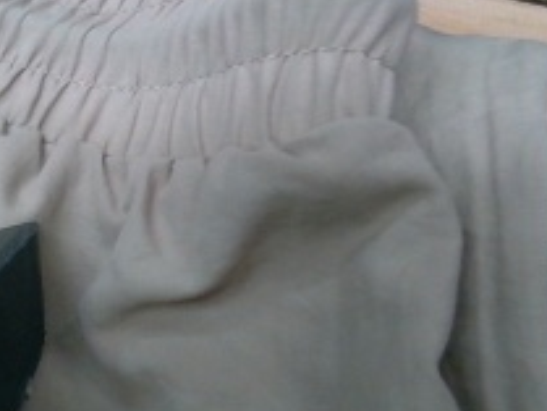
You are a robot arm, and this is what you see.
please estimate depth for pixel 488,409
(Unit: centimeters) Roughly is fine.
7 cm
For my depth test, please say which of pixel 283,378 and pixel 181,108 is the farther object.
Pixel 181,108
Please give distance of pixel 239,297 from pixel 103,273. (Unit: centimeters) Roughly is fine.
2 cm
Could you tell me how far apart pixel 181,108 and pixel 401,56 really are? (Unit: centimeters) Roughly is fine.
4 cm
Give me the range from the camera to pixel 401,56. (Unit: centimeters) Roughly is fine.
10 cm
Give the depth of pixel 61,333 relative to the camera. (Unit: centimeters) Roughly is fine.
8 cm
